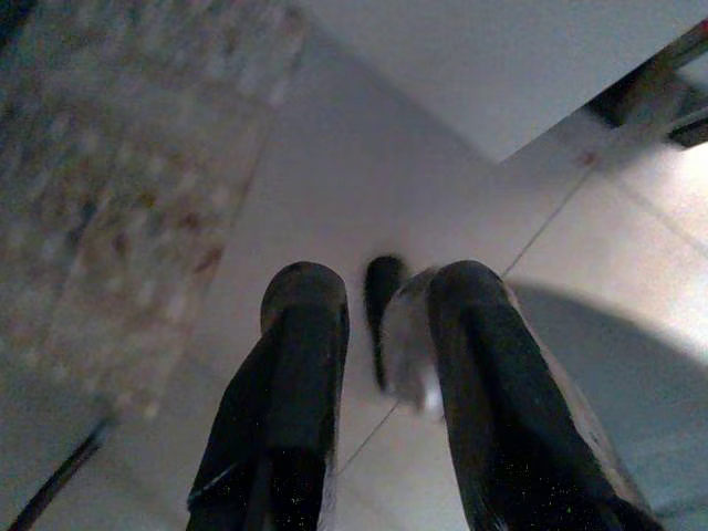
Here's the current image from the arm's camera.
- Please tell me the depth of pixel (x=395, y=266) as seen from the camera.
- Pixel (x=395, y=266) sits about 611 millimetres away.
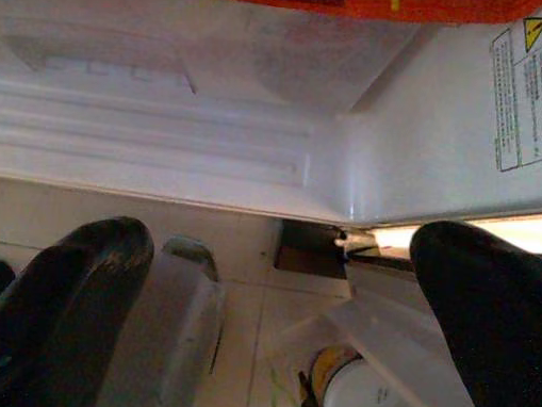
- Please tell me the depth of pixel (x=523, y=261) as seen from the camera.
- Pixel (x=523, y=261) sits about 77 millimetres away.
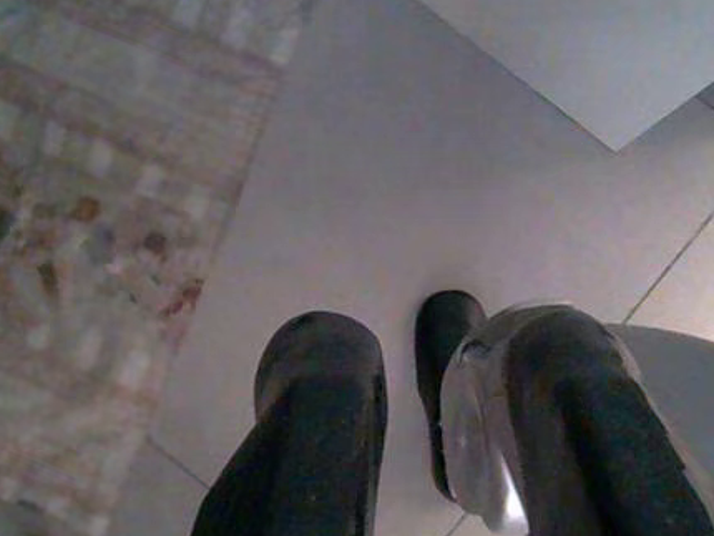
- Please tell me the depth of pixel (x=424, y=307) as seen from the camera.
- Pixel (x=424, y=307) sits about 614 millimetres away.
